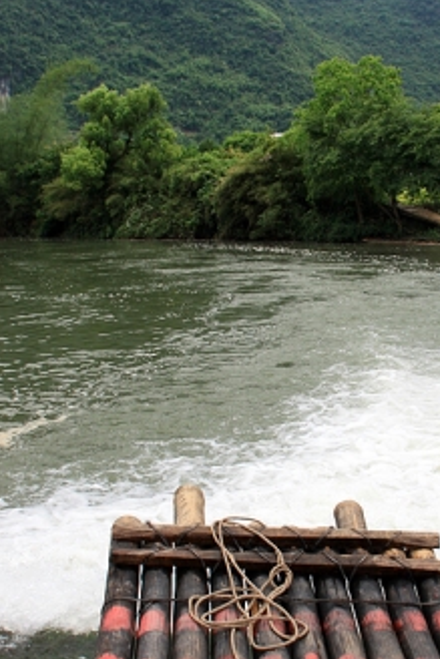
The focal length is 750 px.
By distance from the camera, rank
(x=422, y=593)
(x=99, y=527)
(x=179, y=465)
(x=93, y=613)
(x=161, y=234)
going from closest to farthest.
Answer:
(x=422, y=593), (x=93, y=613), (x=99, y=527), (x=179, y=465), (x=161, y=234)

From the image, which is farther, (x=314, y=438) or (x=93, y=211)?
(x=93, y=211)

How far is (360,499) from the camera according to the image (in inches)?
239

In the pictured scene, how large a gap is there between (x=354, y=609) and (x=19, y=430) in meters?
5.32

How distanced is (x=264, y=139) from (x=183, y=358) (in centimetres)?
3086

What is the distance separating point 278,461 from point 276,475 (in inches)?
13.8

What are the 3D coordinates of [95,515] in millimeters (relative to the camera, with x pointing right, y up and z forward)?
(-971, -1453, 5816)

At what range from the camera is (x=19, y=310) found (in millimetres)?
16027

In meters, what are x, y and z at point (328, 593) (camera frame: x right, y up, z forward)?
(0.51, -1.23, 3.42)

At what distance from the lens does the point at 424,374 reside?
994 cm

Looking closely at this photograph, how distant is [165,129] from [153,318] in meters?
28.1

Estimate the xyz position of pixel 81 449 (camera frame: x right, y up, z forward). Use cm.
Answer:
(-137, -118, 738)

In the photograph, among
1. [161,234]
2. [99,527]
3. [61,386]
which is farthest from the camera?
[161,234]

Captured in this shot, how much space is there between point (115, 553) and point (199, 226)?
3414 cm

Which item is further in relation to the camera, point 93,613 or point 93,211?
point 93,211

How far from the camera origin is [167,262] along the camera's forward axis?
26120 mm

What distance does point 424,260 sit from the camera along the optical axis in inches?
958

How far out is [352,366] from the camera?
1045 centimetres

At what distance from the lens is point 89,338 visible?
510 inches

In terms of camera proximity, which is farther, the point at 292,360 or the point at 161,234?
the point at 161,234

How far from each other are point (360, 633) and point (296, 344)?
28.7ft

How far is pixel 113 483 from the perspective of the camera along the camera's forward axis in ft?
21.2

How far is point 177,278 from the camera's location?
70.0ft
